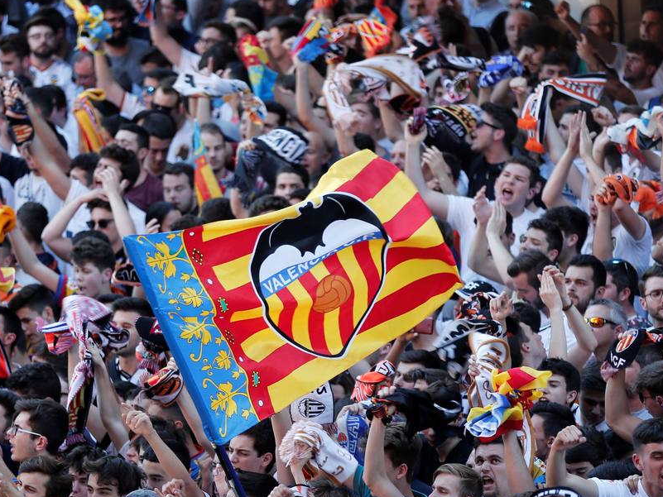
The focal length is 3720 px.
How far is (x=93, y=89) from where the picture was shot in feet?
89.9

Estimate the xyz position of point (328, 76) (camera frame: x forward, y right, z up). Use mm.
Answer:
(24212, -22, 1119)

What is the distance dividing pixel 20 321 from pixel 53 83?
337 inches

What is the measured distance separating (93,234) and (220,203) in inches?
35.1

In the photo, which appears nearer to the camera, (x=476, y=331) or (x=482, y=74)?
(x=476, y=331)

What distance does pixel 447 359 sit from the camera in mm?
18252

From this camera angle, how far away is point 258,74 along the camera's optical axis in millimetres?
26607

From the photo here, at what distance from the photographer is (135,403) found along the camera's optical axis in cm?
1787

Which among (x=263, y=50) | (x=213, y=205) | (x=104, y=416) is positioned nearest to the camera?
(x=104, y=416)

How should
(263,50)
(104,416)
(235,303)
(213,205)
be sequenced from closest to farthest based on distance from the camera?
1. (235,303)
2. (104,416)
3. (213,205)
4. (263,50)

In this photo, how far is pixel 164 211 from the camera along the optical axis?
22592 mm

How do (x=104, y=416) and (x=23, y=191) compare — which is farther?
(x=23, y=191)

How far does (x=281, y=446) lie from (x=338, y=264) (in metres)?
0.79

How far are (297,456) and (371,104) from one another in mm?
10011

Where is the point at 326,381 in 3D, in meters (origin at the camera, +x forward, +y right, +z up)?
(14.79, -0.02, -0.53)

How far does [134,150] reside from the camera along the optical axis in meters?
24.6

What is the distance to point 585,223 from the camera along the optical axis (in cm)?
2091

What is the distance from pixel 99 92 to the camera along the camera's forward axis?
88.1 feet

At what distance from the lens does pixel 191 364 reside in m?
14.3

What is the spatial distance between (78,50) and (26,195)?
4.12 m

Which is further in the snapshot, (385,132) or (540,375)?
(385,132)

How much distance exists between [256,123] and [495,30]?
4766 mm

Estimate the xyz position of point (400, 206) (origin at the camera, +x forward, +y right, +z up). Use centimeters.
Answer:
(1582, 29, 18)
